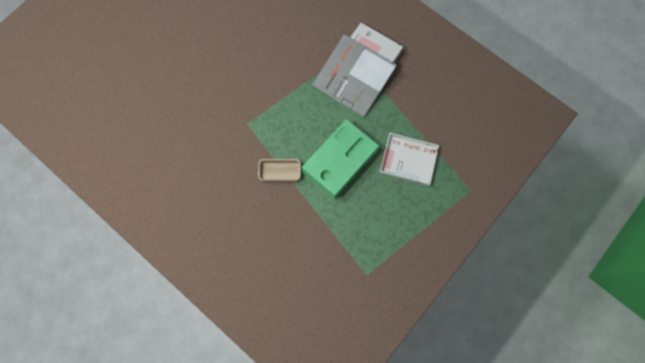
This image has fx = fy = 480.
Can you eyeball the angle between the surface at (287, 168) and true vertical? 90 deg
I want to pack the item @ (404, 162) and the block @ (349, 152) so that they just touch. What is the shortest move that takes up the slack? 1.7 centimeters
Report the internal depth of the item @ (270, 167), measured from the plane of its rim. 1.7 centimeters
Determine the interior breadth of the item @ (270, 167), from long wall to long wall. 4.1 centimeters
